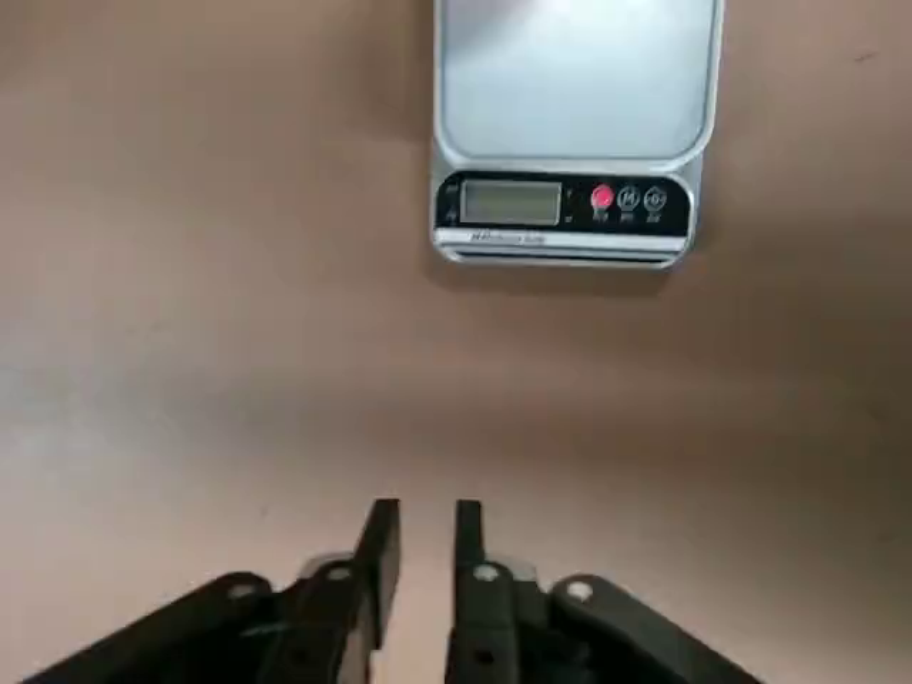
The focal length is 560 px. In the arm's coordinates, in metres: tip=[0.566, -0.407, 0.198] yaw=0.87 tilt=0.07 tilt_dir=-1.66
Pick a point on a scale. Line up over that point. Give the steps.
Scale: pixel (574, 106)
Spot straight below the gripper: (468, 378)
Offset right in the image ≈ 0.058 m
Offset up in the image ≈ 0.153 m
Image right, in the arm's axes = (cos(yaw), sin(yaw)) = (cos(0.87), sin(0.87)) = (0.645, 0.764)
Image up, in the arm's axes = (-sin(yaw), cos(yaw)) = (-0.764, 0.645)
Move = offset right × image right + offset up × image up = 0.058 × (0.645, 0.764) + 0.153 × (-0.764, 0.645) = (-0.079, 0.143) m
New position = tip + move = (0.566, -0.407) + (-0.079, 0.143) = (0.487, -0.264) m
Distance to move = √((-0.079)² + 0.143²) = 0.163 m
Lined up before the move (within 0.02 m)? 0.163 ≥ 0.02, so no
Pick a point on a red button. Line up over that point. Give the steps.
Red button: pixel (603, 195)
Spot straight below the gripper: (468, 378)
Offset right in the image ≈ 0.077 m
Offset up in the image ≈ 0.109 m
Image right, in the arm's axes = (cos(yaw), sin(yaw)) = (cos(0.87), sin(0.87)) = (0.645, 0.764)
Image up, in the arm's axes = (-sin(yaw), cos(yaw)) = (-0.764, 0.645)
Move = offset right × image right + offset up × image up = 0.077 × (0.645, 0.764) + 0.109 × (-0.764, 0.645) = (-0.034, 0.129) m
New position = tip + move = (0.566, -0.407) + (-0.034, 0.129) = (0.532, -0.278) m
Distance to move = √((-0.034)² + 0.129²) = 0.133 m
Lined up before the move (within 0.02 m)? 0.133 ≥ 0.02, so no
